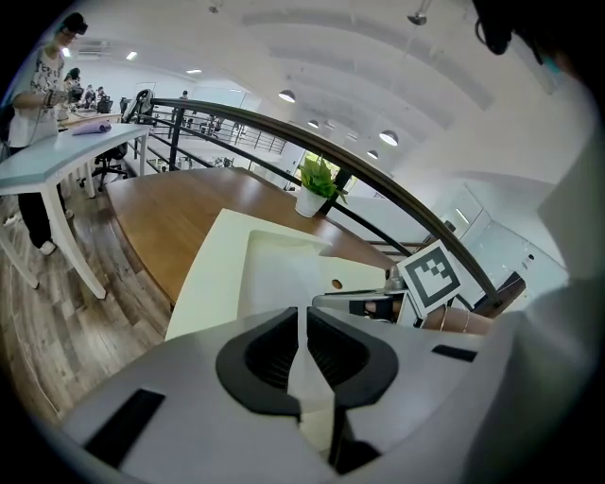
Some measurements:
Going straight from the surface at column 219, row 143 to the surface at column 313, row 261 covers 0.931 m.
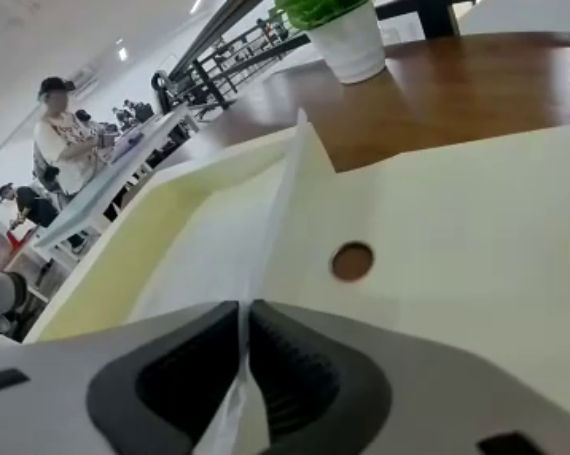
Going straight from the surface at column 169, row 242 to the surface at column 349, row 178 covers 0.197 m.
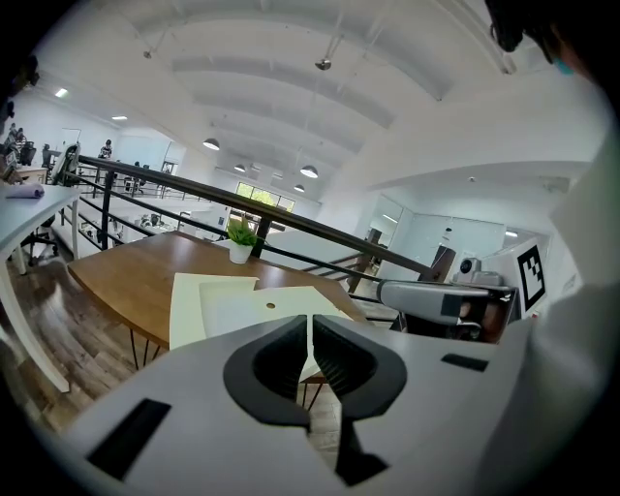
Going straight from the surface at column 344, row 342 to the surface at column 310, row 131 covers 4.679 m.
